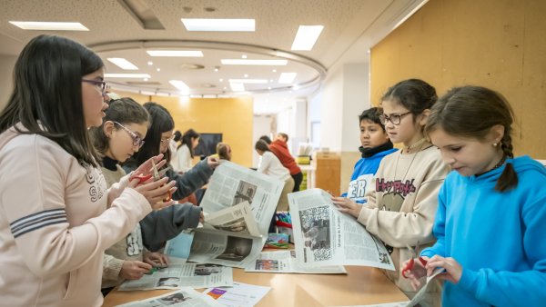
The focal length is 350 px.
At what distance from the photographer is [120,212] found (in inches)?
32.3

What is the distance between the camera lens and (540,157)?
1862 millimetres

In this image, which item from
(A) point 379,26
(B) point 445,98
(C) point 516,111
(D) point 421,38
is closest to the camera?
(B) point 445,98

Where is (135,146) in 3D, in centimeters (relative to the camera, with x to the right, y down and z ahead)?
(-54, -3, 135)

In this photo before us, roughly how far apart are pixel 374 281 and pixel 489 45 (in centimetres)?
194

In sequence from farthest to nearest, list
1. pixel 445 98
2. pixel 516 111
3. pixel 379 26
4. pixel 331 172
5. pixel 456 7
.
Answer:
1. pixel 331 172
2. pixel 379 26
3. pixel 456 7
4. pixel 516 111
5. pixel 445 98

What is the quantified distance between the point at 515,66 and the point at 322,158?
4343 mm

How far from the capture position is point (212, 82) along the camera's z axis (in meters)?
8.69

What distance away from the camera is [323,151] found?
22.1 ft

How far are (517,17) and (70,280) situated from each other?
2.55 metres

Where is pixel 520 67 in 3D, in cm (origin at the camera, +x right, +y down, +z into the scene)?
(145, -51, 203)

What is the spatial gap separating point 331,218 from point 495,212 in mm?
496

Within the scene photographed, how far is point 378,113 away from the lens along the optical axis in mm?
2086

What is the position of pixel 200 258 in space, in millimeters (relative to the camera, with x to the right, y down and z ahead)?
(-295, 429, 1409)

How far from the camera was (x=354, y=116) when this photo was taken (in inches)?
246

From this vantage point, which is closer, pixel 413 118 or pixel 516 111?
pixel 413 118

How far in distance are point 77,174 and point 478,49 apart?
2.62 meters

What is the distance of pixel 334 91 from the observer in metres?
7.04

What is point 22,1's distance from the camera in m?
3.74

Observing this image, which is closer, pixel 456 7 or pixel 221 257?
pixel 221 257

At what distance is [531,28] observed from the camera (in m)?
1.94

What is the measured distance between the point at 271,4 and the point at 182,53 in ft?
8.54

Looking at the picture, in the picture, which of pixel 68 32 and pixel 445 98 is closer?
pixel 445 98
